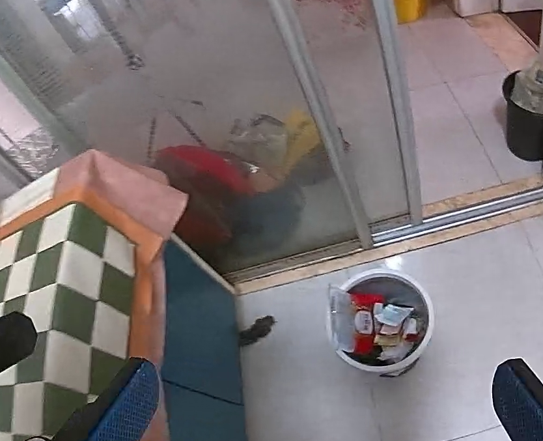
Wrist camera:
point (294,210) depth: 1115mm.
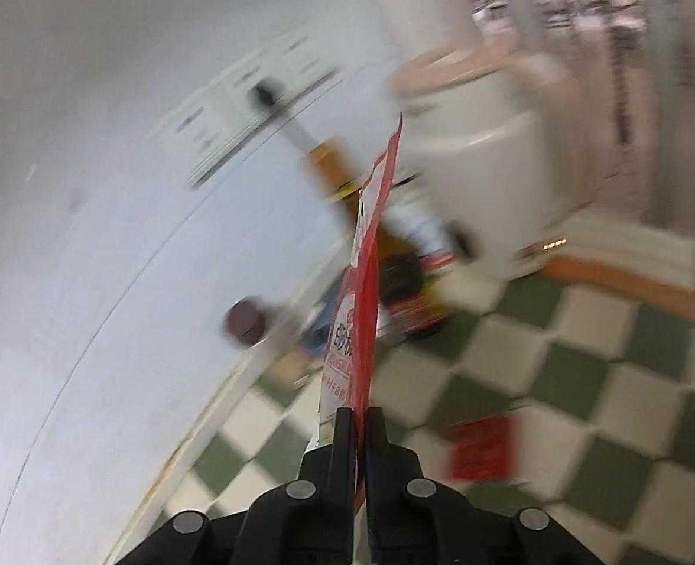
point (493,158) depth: 332mm.
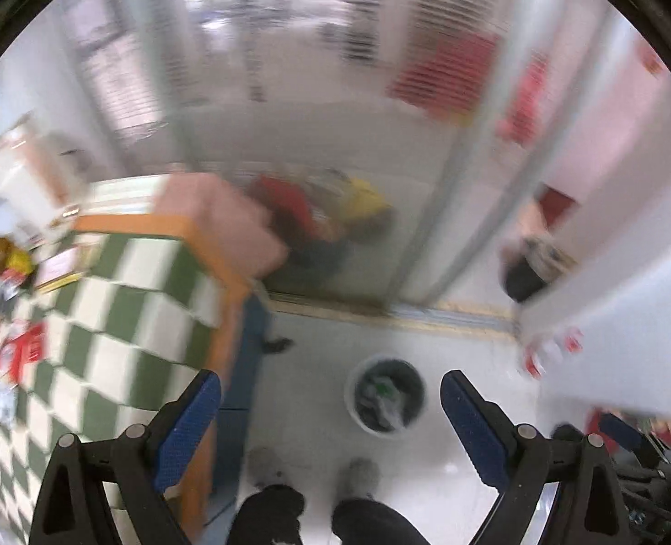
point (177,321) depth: 354mm.
